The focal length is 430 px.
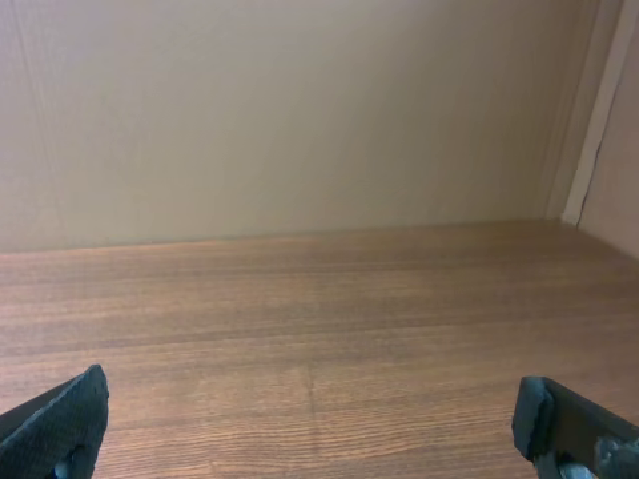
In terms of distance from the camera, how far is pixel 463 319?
44.5 centimetres

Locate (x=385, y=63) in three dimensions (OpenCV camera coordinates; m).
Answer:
(0.087, -0.233, 0.569)

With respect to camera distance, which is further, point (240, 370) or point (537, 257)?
point (537, 257)

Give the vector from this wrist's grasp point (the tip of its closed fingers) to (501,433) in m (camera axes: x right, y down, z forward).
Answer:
(0.134, 0.108, 0.222)

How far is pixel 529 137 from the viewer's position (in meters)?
0.65

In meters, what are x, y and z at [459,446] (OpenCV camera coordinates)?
(0.100, 0.147, 0.306)

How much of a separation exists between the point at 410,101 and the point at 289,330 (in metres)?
0.36

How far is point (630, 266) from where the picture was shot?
0.56 metres

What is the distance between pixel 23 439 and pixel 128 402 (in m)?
0.31

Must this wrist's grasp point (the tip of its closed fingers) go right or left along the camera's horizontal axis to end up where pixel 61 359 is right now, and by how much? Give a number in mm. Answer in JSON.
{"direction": "left", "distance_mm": 230}

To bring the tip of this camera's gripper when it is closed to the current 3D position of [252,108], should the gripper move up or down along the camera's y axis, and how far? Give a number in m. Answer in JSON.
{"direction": "up", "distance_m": 0.205}

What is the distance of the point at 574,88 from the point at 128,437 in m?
0.70

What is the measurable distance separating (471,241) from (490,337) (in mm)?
226

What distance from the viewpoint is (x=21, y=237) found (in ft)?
1.88

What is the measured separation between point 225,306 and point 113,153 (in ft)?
0.86

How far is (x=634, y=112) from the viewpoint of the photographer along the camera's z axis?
1.916ft

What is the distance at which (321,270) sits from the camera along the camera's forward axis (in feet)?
1.77

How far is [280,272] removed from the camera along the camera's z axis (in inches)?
21.08

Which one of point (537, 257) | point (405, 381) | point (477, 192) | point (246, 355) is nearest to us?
point (405, 381)

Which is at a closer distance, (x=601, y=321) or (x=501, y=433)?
(x=501, y=433)

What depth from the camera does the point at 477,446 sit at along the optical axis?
30.7 cm

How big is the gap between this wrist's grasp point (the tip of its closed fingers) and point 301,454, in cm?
23.5

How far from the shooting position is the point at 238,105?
55.7 centimetres

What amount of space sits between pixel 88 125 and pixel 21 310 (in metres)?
0.23

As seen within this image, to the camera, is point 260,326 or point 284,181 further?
point 284,181

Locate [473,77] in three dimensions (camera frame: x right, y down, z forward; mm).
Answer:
(214, -225, 597)

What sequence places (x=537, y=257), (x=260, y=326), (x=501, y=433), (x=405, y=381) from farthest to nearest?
(x=537, y=257), (x=260, y=326), (x=405, y=381), (x=501, y=433)
